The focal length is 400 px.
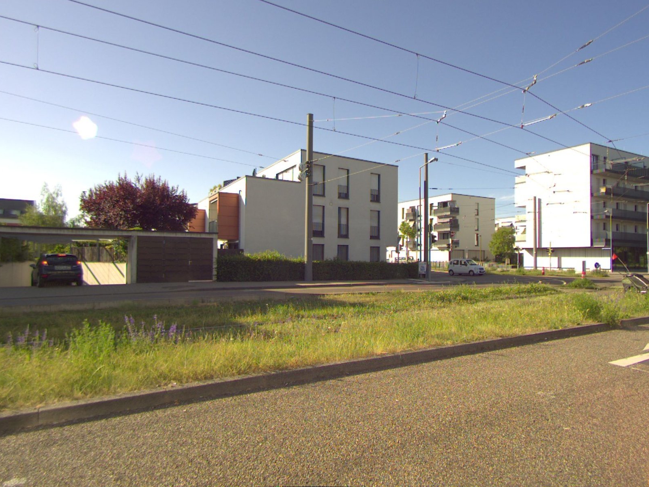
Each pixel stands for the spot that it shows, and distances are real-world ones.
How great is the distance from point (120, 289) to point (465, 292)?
13741 millimetres

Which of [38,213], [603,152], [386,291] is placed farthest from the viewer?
[603,152]

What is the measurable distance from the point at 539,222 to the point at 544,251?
453 cm

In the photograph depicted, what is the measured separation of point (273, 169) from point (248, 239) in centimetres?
866

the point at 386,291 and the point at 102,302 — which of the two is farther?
the point at 386,291

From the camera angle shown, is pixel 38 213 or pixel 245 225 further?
pixel 38 213

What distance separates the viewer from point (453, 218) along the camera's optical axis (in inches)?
2971

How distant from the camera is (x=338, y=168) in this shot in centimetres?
3127

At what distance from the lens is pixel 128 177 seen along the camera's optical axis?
27.8 m

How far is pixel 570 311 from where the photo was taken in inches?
343

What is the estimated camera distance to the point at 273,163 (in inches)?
1310

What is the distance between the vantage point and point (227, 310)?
10148 millimetres

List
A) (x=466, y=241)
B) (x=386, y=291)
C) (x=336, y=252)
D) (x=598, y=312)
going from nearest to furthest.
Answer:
(x=598, y=312) → (x=386, y=291) → (x=336, y=252) → (x=466, y=241)

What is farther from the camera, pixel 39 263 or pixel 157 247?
pixel 157 247

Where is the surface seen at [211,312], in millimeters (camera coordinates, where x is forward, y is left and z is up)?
(9695, 2763, -1623)

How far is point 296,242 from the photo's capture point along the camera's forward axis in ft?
94.8

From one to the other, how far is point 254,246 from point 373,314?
1829 cm

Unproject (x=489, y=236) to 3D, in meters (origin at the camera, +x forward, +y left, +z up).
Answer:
(67.56, -27.68, 1.15)

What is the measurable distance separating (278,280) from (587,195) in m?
49.7

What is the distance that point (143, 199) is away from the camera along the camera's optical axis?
26.6 metres

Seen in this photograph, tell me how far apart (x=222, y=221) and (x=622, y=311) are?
74.8ft

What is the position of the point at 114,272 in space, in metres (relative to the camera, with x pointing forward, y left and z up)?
(25.56, 13.62, -1.83)

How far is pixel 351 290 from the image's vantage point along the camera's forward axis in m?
15.8
